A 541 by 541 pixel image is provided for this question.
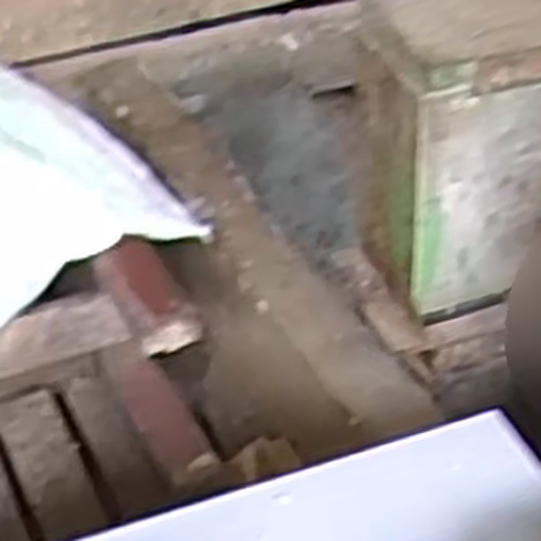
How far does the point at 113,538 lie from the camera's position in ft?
2.106

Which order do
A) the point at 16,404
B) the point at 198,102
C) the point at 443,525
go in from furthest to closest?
the point at 198,102
the point at 16,404
the point at 443,525

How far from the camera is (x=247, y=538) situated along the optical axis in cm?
62.5

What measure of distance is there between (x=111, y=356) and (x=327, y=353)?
0.298 meters

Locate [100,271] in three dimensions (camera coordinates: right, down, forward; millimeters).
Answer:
(-149, 2, 1095)

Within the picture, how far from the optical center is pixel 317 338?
110.9 cm

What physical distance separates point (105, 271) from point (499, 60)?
15.35 inches

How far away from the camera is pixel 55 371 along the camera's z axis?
1295 mm

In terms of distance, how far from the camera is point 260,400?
1.272 m

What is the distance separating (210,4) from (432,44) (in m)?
0.837

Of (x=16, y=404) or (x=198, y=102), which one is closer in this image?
(x=16, y=404)

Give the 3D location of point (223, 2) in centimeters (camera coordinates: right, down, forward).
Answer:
(-6.3, -36.9, 174.0)

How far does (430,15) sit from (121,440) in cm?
55.5

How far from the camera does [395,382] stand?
1051 mm

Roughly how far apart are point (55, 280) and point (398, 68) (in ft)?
1.217

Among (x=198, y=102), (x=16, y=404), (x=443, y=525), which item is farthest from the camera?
(x=198, y=102)

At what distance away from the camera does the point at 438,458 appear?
653 mm

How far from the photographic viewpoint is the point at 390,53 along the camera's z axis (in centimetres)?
97.1

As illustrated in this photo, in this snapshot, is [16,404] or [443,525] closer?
[443,525]

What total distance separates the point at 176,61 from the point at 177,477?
2.298ft

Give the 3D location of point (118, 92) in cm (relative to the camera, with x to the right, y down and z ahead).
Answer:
(-18.1, -21.2, 151.4)

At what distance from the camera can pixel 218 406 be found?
4.250 ft
